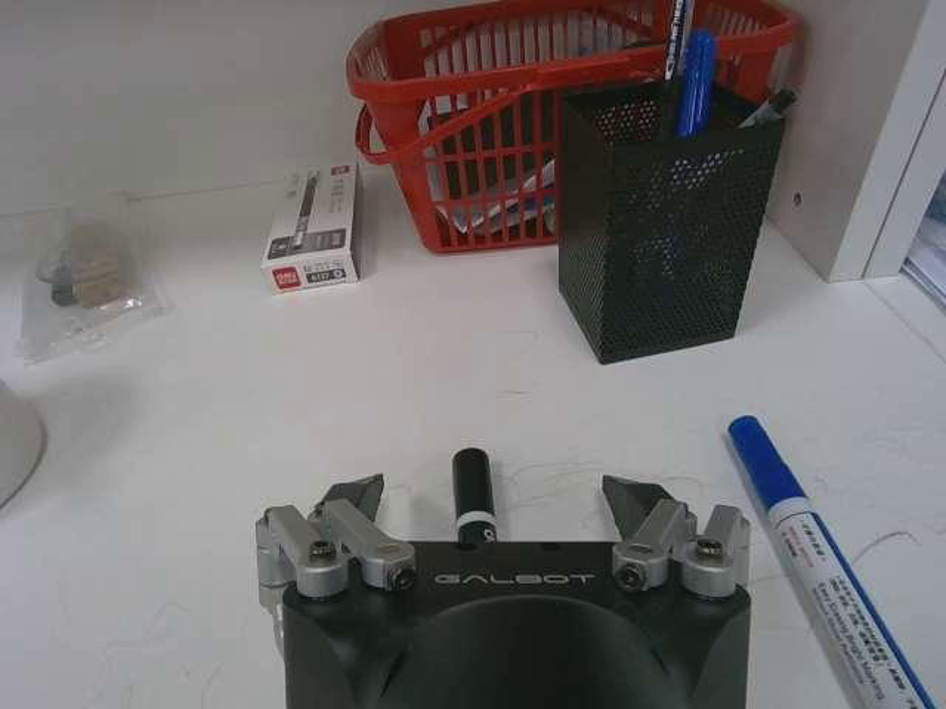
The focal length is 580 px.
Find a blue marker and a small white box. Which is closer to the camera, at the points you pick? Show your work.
Blue marker: pixel (828, 562), depth ≈ 19.0 cm
Small white box: pixel (312, 225), depth ≈ 39.3 cm
Depths: 19.0 < 39.3
Answer: blue marker
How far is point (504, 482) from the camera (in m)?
0.245
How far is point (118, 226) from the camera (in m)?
0.456
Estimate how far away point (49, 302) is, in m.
0.381
